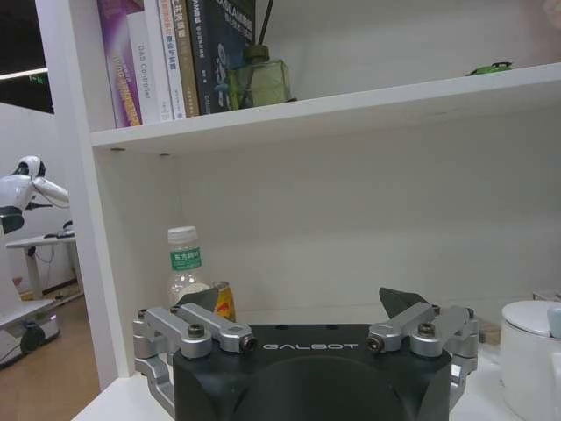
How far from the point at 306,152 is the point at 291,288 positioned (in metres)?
0.27

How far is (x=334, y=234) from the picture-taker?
65.6 cm

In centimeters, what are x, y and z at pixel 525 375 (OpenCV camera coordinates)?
(22.7, 14.8, 31.8)

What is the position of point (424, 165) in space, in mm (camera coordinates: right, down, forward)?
(257, -90, 615)

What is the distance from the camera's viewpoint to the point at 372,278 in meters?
0.65

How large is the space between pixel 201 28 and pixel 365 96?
250 mm

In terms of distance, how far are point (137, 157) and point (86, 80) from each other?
5.36 inches

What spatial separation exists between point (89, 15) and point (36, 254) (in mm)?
4018

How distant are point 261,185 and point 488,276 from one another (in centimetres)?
44.8

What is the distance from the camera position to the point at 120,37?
0.49 metres

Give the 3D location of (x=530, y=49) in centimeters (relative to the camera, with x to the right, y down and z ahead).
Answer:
(41.4, -27.6, 56.7)

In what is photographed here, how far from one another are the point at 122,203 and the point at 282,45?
39.9 cm

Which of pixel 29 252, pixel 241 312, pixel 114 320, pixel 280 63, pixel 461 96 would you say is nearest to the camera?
pixel 461 96

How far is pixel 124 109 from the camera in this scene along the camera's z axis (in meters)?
0.51

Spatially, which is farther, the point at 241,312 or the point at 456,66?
the point at 241,312

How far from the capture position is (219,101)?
49.2 cm

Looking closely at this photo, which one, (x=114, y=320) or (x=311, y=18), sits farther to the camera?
(x=311, y=18)

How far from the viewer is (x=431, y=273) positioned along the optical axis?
0.64 metres

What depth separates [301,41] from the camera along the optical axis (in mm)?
626

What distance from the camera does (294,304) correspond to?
26.92 inches

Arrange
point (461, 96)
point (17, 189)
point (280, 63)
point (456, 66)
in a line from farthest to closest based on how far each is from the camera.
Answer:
1. point (17, 189)
2. point (456, 66)
3. point (280, 63)
4. point (461, 96)

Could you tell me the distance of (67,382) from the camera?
77.94 inches

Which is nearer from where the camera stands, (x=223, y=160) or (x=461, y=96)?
(x=461, y=96)
